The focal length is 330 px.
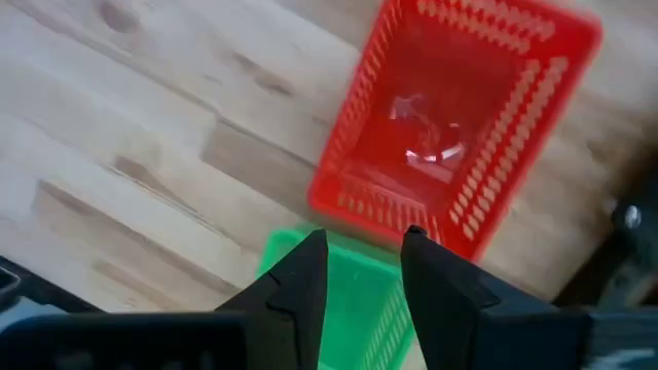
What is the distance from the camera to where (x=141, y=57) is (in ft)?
0.832

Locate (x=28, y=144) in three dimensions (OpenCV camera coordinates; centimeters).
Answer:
(-26.2, -3.6, 28.1)

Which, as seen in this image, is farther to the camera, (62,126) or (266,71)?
(62,126)

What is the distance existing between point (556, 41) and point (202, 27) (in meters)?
0.246

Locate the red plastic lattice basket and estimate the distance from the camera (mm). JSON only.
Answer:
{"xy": [451, 122], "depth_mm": 239}

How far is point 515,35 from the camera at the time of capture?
8.67 inches

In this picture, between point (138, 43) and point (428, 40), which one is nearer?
point (428, 40)

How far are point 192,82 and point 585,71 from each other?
0.280 metres

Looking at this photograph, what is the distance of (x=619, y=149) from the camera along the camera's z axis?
0.232m

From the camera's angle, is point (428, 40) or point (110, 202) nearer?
point (428, 40)

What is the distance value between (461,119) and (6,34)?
1.170ft

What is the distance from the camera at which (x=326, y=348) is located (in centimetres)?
29.4

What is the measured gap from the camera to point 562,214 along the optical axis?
0.808 feet

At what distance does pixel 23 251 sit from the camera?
30.8 centimetres

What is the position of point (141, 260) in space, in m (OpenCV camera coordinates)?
(-0.173, 0.066, 0.295)

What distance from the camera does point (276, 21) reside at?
0.779ft

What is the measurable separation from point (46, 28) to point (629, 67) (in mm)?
424

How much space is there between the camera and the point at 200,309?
0.981ft
